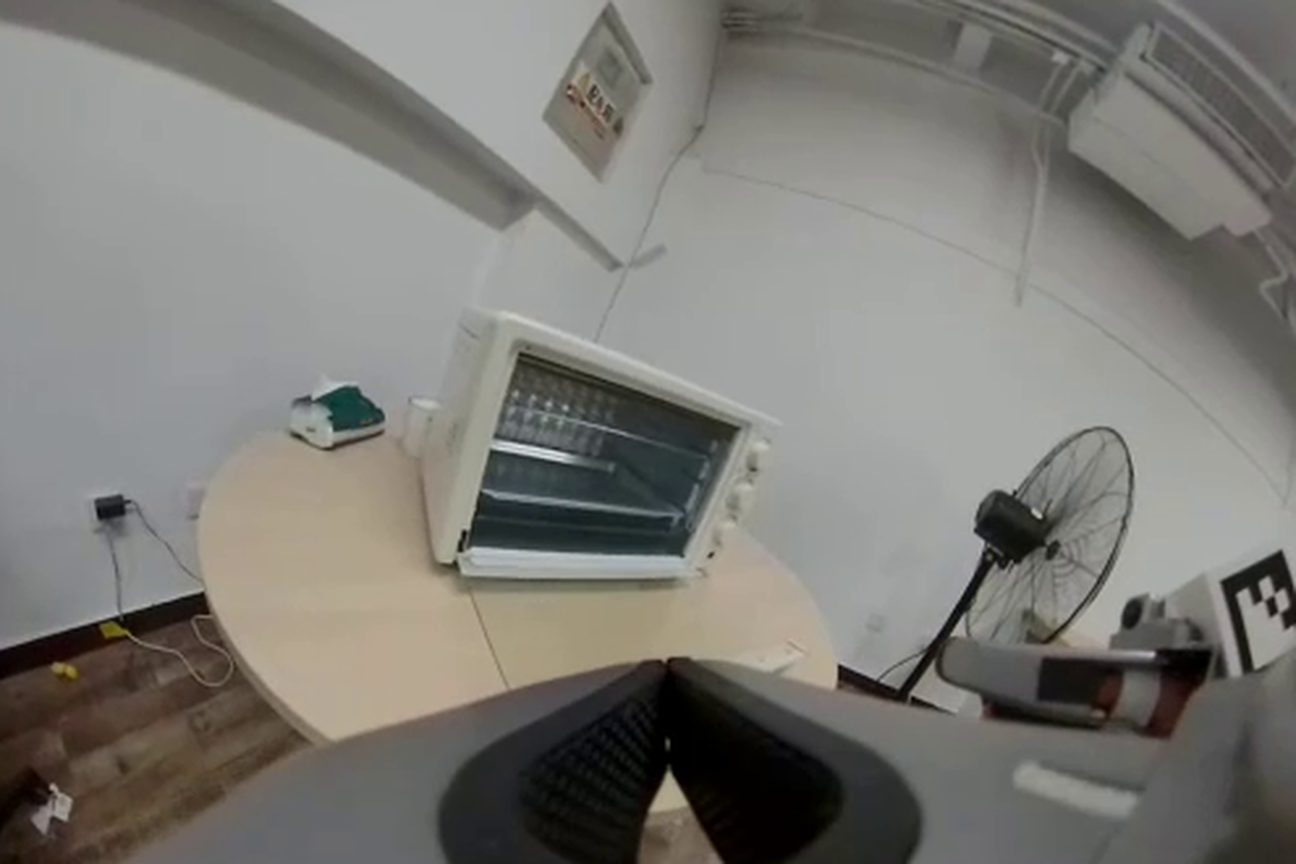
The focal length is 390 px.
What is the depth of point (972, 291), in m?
1.40
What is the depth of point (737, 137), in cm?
161.2
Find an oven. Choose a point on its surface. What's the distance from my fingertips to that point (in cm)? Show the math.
Where the fingertips would meet: pixel (677, 654), depth ≈ 11.0 cm
Oven: pixel (585, 467), depth ≈ 68.1 cm
Forward = object depth − fingertip depth = 68.1 − 11.0 = 57.1 cm
Right of the fingertips ≈ -12.2 cm
Down from the fingertips ≈ -6.5 cm
Straight-line distance = √(forward² + right² + down²) = √(57.1² + (-12.2)² + (-6.5)²) = 58.7 cm
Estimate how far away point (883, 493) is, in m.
1.60
